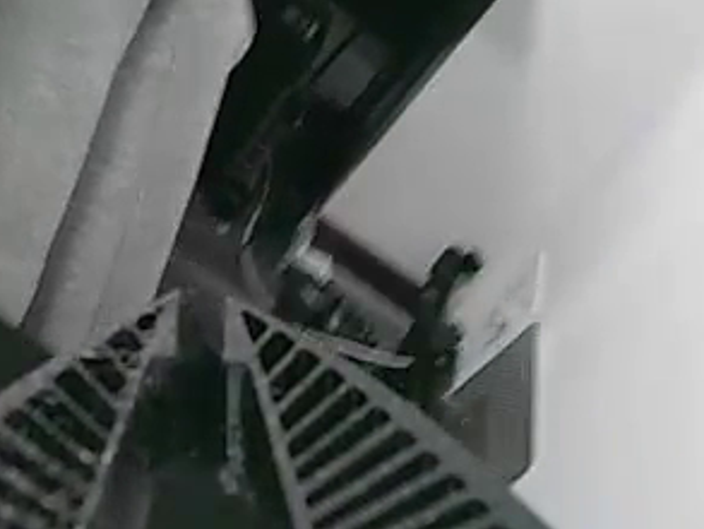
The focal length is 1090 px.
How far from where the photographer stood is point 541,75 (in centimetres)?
181.0

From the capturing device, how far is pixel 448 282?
6.409ft

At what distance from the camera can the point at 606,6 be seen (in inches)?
68.25

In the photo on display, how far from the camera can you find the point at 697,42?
1.67 meters

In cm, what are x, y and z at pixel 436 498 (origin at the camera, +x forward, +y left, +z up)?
(9.9, -0.7, -2.0)

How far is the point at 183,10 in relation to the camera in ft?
2.21

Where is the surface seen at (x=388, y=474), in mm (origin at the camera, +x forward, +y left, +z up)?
(101, -3, -19)

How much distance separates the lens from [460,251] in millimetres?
1960

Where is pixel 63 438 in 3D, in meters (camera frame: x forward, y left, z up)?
(0.107, 0.028, -0.017)

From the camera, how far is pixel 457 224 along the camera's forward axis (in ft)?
6.41

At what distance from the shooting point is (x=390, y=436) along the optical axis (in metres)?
0.11

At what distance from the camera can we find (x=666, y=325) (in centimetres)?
127.3
